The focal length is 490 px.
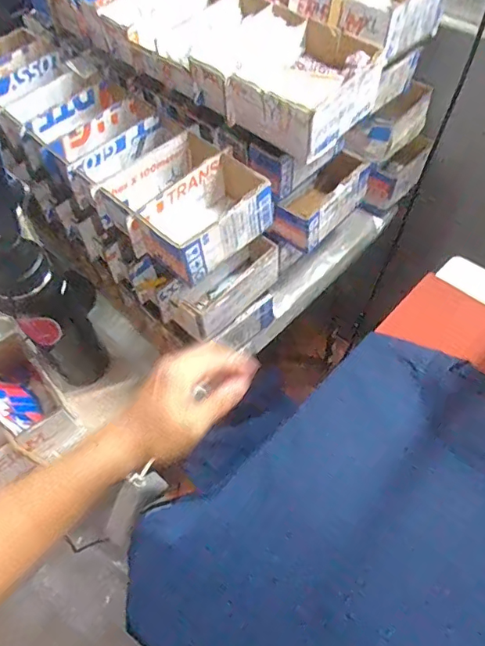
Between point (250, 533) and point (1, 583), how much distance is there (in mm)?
236

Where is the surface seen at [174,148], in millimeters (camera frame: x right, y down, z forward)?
(-95, -246, 686)

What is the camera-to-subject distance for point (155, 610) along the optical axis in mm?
488

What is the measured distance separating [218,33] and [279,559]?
2.277 ft

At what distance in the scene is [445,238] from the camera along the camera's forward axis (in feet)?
3.062

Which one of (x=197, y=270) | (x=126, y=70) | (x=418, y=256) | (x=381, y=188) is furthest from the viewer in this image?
(x=418, y=256)

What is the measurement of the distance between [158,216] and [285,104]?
207 millimetres

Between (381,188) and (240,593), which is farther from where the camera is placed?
(381,188)

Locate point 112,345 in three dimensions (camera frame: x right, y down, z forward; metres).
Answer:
(-0.205, 0.035, 0.769)

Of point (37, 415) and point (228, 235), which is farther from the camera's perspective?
point (37, 415)

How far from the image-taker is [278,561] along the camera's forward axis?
0.495 m

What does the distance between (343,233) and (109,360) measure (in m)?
0.449

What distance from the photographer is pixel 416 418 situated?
517 mm

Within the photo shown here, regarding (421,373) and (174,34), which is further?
(174,34)

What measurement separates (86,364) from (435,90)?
758 millimetres

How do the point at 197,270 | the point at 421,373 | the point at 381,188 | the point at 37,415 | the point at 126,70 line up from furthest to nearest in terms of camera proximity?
the point at 381,188 > the point at 126,70 > the point at 37,415 > the point at 197,270 > the point at 421,373

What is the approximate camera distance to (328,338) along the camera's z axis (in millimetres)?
1017

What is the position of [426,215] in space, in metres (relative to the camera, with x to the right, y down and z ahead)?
(0.348, -0.203, 0.923)

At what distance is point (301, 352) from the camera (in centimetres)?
101.2

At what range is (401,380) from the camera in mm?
542

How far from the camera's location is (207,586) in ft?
1.619

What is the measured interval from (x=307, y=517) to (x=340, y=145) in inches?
20.68

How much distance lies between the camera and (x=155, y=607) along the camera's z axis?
0.489 metres
